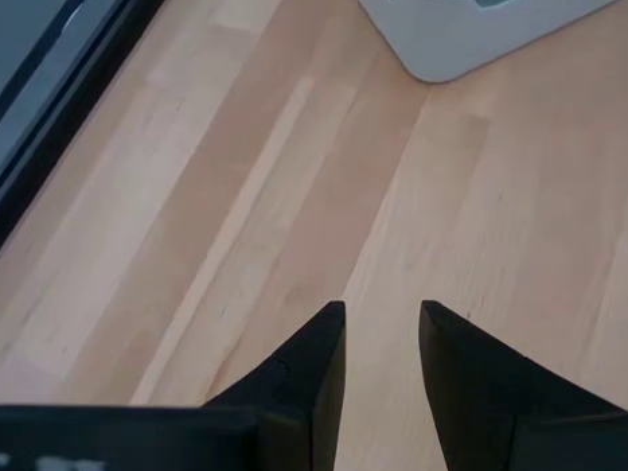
Behind the surface at [492, 431], at a greater camera distance, sits the surface at [570, 242], by 0.19 metres.
The surface at [314, 353] is at a depth of 0.08 metres.
The z-distance from the camera to the surface at [381, 362] is 0.25 metres.
Going straight from the surface at [314, 353] to the surface at [554, 432] covers 0.04 metres.
From the viewpoint of this photo, the surface at [554, 432] is 0.05 metres away.
Between the surface at [112, 315] and the surface at [174, 105], the greater distance from the camera belongs to the surface at [174, 105].
Measured point to point, the surface at [381, 362] and the surface at [570, 242] are 0.14 metres apart.
